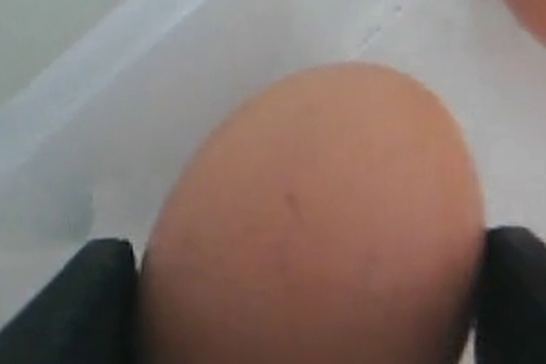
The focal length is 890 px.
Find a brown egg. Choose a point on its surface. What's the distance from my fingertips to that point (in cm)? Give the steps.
Where the fingertips would meet: at (305, 304), depth ≈ 12.0 cm
Brown egg: at (310, 264), depth ≈ 9.8 cm
Ahead = object depth − fingertip depth = 9.8 − 12.0 = -2.2 cm
Right of the fingertips ≈ 0.0 cm
Down from the fingertips ≈ -1.0 cm
Straight-line distance = √(ahead² + right² + down²) = √((-2.2)² + 0.0² + (-1.0)²) = 2.4 cm
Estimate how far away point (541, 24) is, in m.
0.123
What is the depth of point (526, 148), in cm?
14.6
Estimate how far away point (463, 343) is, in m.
0.107
